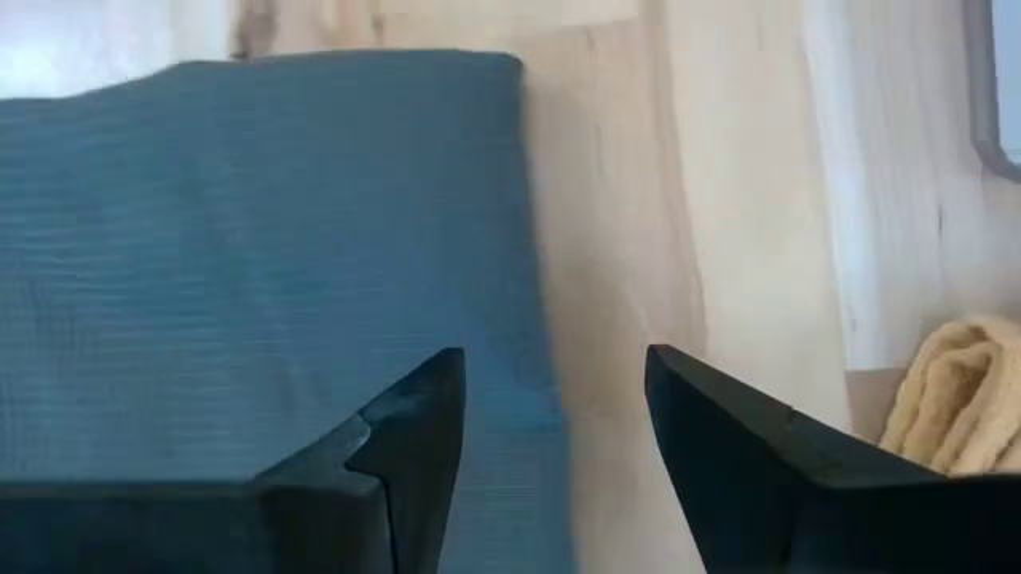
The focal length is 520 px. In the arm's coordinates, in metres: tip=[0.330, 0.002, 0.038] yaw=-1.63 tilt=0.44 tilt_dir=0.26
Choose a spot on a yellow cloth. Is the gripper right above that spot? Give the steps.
Yellow cloth: pixel (956, 391)
Going straight down, the gripper lands at: (567, 360)
Offset right in the image ≈ 0.102 m
Offset up in the image ≈ -0.007 m
Image right, in the arm's axes = (cos(yaw), sin(yaw)) = (cos(-1.63), sin(-1.63)) = (-0.059, -0.998)
Image up, in the arm's axes = (-sin(yaw), cos(yaw)) = (0.998, -0.059)
Move = offset right × image right + offset up × image up = 0.102 × (-0.059, -0.998) + (-0.007) × (0.998, -0.059) = (-0.013, -0.101) m
New position = tip + move = (0.330, 0.002) + (-0.013, -0.101) = (0.317, -0.099) m
Length of the move = √((-0.013)² + (-0.101)²) = 0.102 m
Lined up (within 0.02 m)? 0.102 ≥ 0.02, so no
